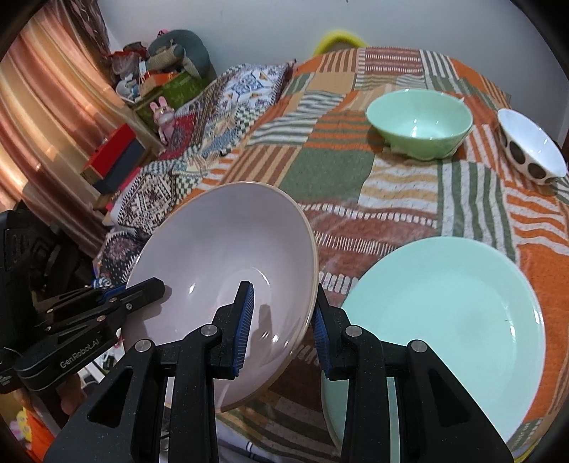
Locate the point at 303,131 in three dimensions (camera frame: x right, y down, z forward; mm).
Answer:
(41, -170, 328)

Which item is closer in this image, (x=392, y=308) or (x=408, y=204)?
(x=392, y=308)

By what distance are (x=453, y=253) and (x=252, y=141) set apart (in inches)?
13.92

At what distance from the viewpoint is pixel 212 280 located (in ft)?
0.573

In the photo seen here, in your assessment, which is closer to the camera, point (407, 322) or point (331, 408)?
point (331, 408)

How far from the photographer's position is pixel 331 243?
20.8cm

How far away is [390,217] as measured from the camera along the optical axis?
0.614ft

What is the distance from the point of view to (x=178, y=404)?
4.3cm

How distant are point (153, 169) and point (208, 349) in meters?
0.760

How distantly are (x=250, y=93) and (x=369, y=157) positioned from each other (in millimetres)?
499

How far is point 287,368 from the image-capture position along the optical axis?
15.0cm

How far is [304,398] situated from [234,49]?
5.690 ft

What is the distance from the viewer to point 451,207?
0.161 metres

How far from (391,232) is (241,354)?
0.535 feet

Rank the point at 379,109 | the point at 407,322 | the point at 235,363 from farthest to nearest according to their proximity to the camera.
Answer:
the point at 379,109 > the point at 407,322 > the point at 235,363

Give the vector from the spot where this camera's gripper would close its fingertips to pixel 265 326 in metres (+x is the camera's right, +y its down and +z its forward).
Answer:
(-0.010, 0.022, 0.006)

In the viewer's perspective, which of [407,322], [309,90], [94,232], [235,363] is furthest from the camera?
[94,232]

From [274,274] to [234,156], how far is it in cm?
28.8

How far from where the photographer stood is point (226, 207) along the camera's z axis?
0.168m

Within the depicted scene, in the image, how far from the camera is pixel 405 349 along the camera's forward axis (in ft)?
0.221

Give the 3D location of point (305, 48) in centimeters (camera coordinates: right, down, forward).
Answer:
(17.2, -119.4, 101.3)

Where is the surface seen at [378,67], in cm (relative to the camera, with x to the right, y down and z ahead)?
(28.6, -48.4, 44.1)

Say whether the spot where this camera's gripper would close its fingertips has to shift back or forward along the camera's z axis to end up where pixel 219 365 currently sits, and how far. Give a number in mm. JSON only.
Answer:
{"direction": "back", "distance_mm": 65}

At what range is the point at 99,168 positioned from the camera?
63.1 centimetres

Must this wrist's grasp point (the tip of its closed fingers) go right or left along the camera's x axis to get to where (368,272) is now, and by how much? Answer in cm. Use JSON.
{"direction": "right", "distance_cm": 6.4}

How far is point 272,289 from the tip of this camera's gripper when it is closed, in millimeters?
20

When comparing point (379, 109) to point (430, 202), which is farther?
point (379, 109)
